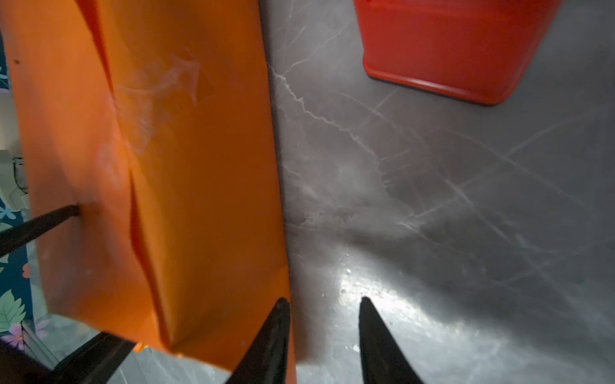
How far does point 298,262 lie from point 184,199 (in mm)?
80

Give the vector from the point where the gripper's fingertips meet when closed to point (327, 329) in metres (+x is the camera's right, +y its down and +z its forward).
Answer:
(0.006, 0.033, 0.039)

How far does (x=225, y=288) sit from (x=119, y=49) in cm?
9.5

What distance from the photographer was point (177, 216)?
83mm

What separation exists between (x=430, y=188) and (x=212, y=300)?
0.11m

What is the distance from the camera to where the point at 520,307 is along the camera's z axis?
0.301ft

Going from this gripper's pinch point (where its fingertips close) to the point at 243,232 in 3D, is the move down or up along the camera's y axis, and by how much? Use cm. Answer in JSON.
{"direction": "up", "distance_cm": 2.9}

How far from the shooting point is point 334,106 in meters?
0.12

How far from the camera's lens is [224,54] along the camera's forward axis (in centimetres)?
10.6

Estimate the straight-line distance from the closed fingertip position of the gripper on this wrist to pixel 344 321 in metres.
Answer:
0.04

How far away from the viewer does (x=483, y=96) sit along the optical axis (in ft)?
0.28

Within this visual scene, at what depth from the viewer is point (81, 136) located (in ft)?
0.31

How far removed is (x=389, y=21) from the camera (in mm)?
66

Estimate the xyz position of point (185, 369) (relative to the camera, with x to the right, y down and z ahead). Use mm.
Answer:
(-127, 164, 207)

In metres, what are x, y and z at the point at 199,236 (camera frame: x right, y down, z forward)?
(-0.049, 0.019, 0.090)

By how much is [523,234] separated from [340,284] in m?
0.09

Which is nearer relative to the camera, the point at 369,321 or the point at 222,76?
the point at 369,321

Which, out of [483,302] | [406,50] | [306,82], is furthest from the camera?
[306,82]

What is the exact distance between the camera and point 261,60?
5.10 inches

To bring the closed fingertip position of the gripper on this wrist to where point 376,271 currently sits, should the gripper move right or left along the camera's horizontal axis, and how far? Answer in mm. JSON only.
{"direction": "right", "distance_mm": 32}

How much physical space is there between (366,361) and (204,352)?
0.07 metres

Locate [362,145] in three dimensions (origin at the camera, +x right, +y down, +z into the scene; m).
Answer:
(0.025, -0.021, 0.117)

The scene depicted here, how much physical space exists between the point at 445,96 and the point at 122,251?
151 millimetres

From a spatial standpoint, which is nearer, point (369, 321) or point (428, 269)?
point (369, 321)

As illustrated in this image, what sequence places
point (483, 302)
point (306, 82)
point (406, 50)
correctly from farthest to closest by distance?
1. point (306, 82)
2. point (483, 302)
3. point (406, 50)

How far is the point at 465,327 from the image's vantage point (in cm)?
10.1
